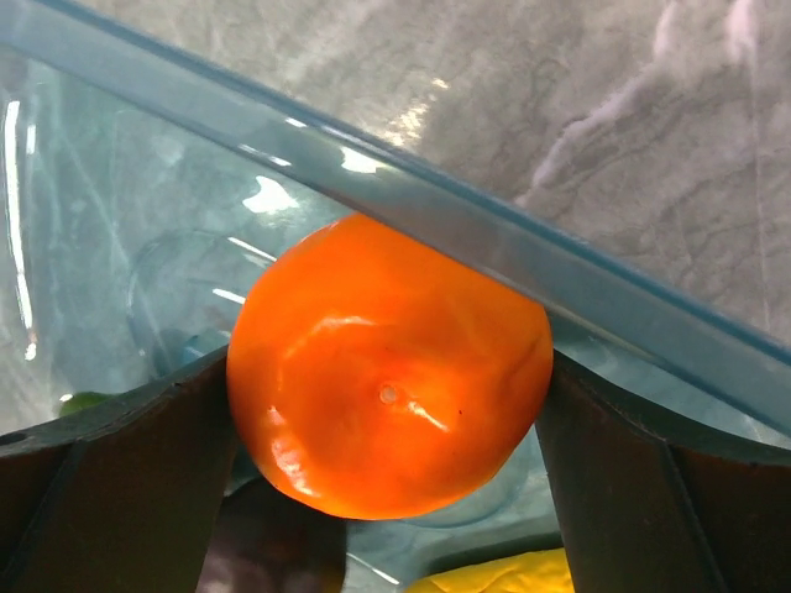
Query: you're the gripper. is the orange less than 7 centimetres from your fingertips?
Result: Yes
